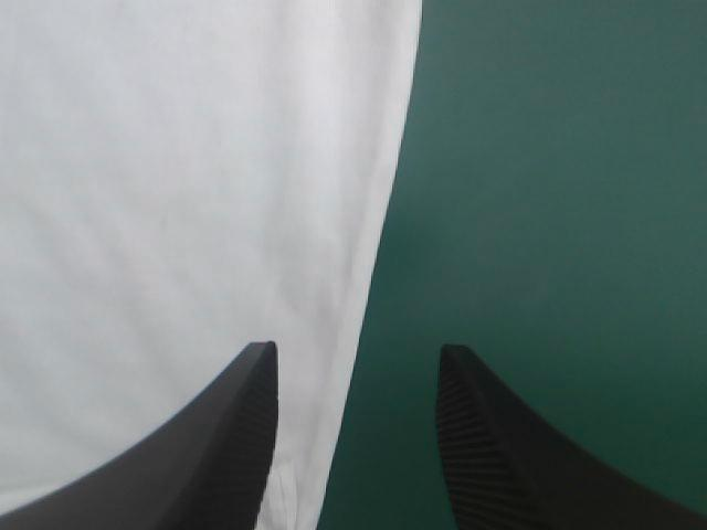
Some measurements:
Prompt: Which sits further from the lens, point (538,488) or point (23,244)?
Response: point (23,244)

Prompt: In this picture, how far from the camera is the T-shirt at (188,188)? I need it in centimetres.
Response: 22.7

Prompt: Estimate the distance from the camera to point (357,440). I need it in centimetres.
Response: 24.6

Prompt: From the camera, how far is point (285,366)? I need it in centimetres.
Response: 24.0

Prompt: Measure how far point (538,488) and the T-shirt at (188,188) are from each other. I need it in centimetres.
Response: 19.0

Prompt: Tell me how far into the scene point (215,119) sits, measured from the camera. I need it in centimetres.
Response: 22.3

